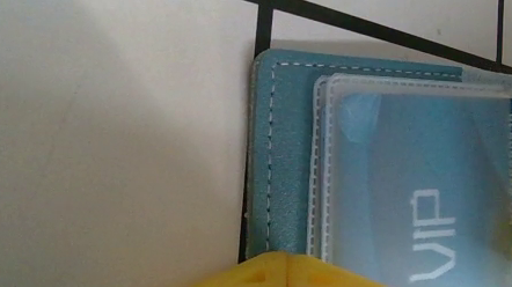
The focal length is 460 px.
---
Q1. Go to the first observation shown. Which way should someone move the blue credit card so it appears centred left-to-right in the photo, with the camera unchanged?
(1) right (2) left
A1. (2) left

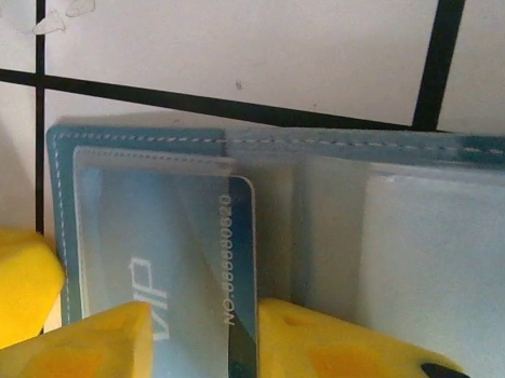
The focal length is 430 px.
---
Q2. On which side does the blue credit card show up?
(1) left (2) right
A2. (1) left

